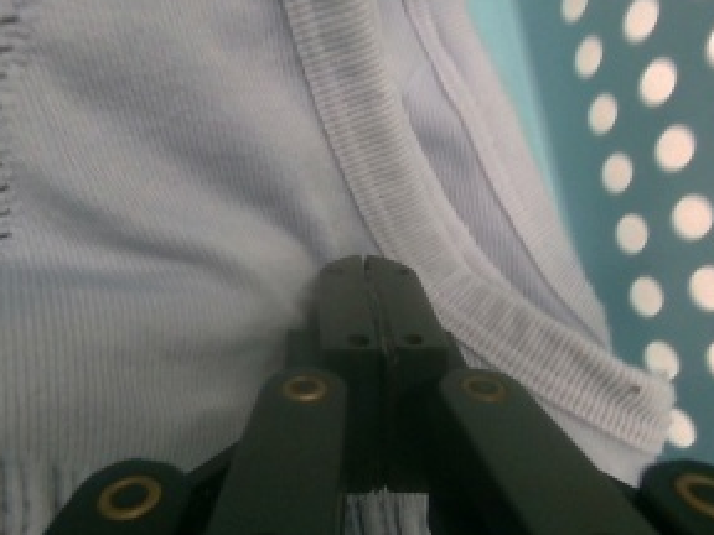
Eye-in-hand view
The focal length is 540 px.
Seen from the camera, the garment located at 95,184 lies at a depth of 0.101 meters.
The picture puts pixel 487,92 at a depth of 0.141 meters.
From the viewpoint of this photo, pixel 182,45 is 0.108 meters away.
